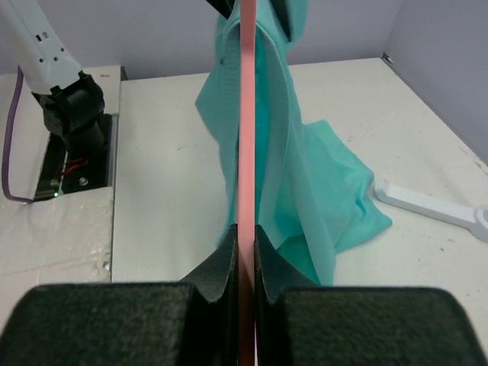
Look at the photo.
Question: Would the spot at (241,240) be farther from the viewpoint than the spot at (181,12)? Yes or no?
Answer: No.

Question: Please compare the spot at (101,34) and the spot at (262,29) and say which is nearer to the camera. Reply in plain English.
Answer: Pretty sure it's the spot at (262,29).

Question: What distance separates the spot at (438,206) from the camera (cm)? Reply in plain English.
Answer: The spot at (438,206) sits about 49.4 cm away.

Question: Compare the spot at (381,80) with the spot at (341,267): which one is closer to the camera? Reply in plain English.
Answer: The spot at (341,267) sits closer.

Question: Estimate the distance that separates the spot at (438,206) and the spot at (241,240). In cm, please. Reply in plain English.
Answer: Estimated: 49.0 cm.

